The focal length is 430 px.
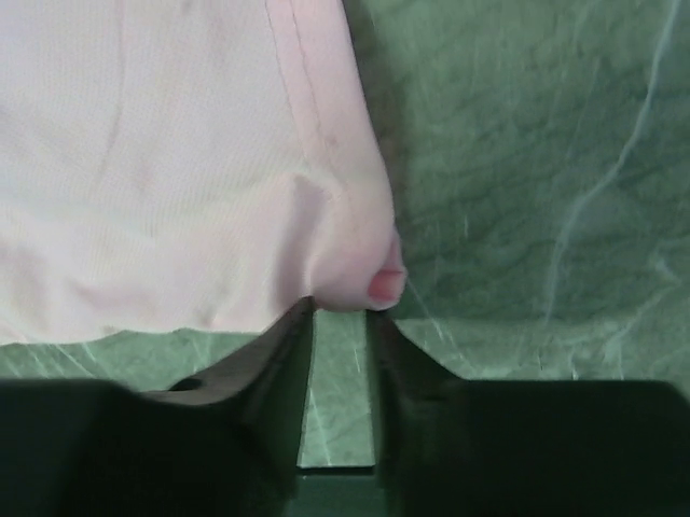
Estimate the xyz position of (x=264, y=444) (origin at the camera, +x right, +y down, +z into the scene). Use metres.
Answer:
(-0.015, 0.033, 0.073)

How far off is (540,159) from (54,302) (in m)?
0.215

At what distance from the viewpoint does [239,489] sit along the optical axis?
66mm

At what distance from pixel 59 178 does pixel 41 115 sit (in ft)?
0.077

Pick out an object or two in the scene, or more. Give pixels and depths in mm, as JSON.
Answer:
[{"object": "pink cloth", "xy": [163, 162], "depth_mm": 132}]

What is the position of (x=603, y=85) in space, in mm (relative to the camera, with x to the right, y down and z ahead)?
(55, -38, 93)

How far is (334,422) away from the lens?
0.658ft

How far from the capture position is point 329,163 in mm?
112

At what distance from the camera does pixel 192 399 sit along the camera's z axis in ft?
0.205

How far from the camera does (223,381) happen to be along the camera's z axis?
77 mm

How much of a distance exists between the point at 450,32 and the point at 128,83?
0.093 metres

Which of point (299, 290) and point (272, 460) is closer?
point (272, 460)

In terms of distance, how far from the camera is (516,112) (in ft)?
0.330

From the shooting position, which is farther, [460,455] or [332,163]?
[332,163]

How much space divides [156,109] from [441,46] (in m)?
0.084

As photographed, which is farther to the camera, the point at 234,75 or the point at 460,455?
the point at 234,75

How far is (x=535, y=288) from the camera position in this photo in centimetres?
12.7

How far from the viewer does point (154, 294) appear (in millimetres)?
168
